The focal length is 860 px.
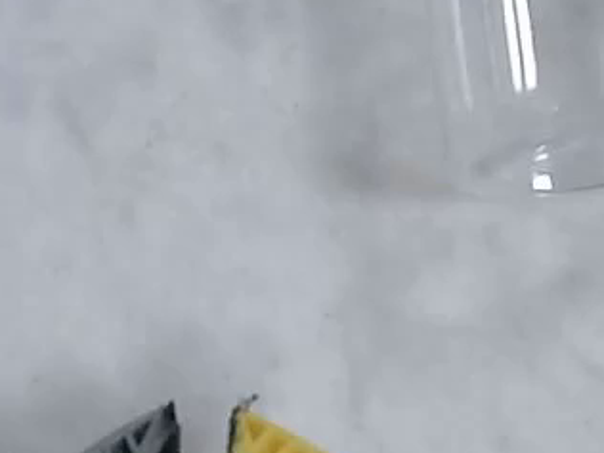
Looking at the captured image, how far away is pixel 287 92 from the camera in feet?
0.54

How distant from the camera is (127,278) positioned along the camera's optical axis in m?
0.16

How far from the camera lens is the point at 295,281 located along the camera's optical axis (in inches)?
6.11

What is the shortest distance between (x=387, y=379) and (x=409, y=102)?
5.2 cm

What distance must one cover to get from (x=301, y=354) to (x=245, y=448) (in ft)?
0.10

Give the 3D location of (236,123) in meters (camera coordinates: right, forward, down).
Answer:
(-0.012, 0.163, -0.019)

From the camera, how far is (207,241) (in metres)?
0.16

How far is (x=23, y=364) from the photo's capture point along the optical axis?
0.15 m

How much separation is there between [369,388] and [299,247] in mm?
28

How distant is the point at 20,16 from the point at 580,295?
0.12 meters

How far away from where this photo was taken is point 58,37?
168mm

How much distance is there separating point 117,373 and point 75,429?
0.040ft

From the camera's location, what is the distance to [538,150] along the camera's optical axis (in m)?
0.16

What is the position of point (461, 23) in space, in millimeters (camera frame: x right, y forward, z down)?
(30, 168, -38)

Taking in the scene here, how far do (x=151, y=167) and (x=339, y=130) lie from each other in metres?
0.04

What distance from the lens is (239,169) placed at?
0.528ft

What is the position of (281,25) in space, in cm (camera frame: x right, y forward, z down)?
(-0.4, 16.8, -3.8)

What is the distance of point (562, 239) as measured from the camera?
0.16 m
